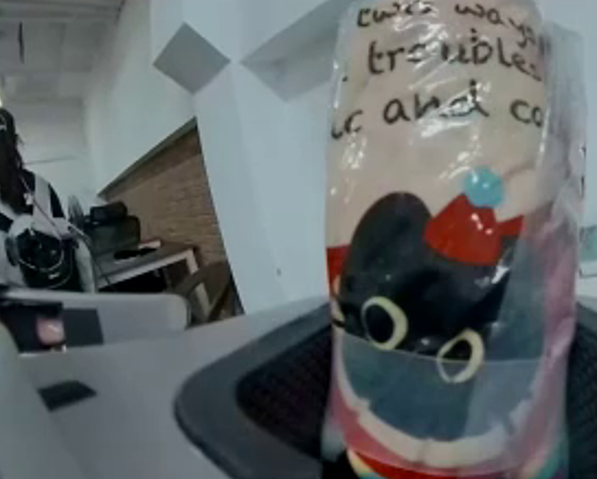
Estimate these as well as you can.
Which sits closer to the camera, pixel [141, 163] or the umbrella located at [448, 306], in this frame?
Answer: the umbrella located at [448, 306]
Tell me which of pixel [257, 223] and pixel [431, 99] sits nearer to the lens.
Answer: pixel [431, 99]
Pixel [235, 253] or pixel [288, 286], which one's closer?
Answer: pixel [288, 286]
Does pixel [494, 192] lie beyond 3 centimetres of the camera? Reply YES or NO.
Answer: YES
If I'm looking through this camera, how far away is pixel [567, 411] (centimeters)?
Answer: 7.7 centimetres
